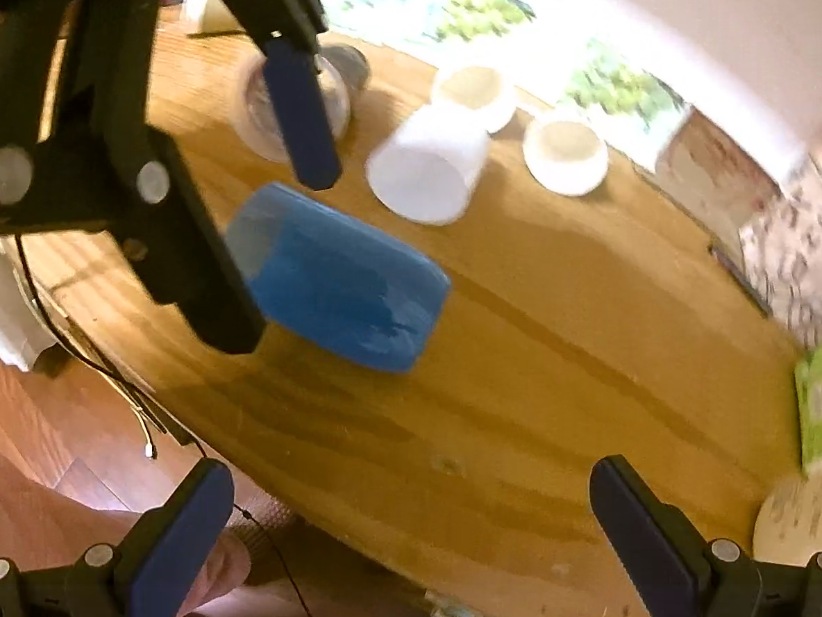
Question: open gripper how much for the blue cup?
Answer: About 5.7 cm, judging by the image.

Question: What's the camera's distance to the blue cup?
Answer: That's 17.5 cm.

